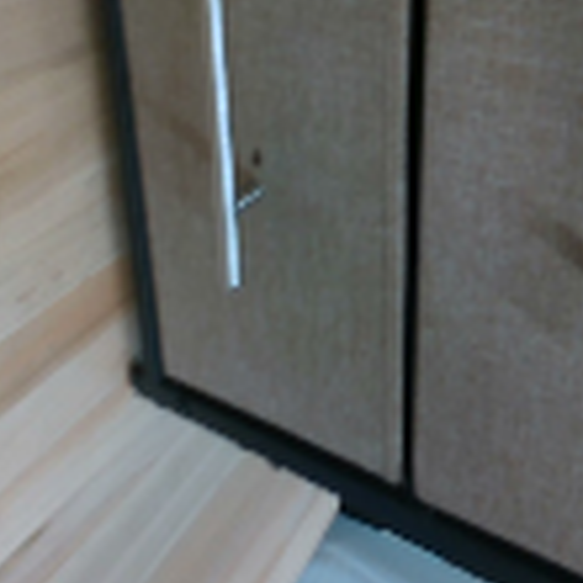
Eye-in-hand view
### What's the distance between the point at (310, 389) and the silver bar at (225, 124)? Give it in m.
roughly 0.142 m

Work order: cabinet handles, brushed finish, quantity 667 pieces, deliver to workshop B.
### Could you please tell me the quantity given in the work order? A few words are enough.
667 pieces

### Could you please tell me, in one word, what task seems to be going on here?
Unclear

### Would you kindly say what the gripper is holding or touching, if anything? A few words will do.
Nothing that can be seen

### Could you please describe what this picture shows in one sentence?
A blurry view shows brownish-grey, fabric-textured panels with dark edges, a long silver bar on one of them, and pale wood surfaces beside and below.

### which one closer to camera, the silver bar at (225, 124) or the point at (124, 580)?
the silver bar at (225, 124)

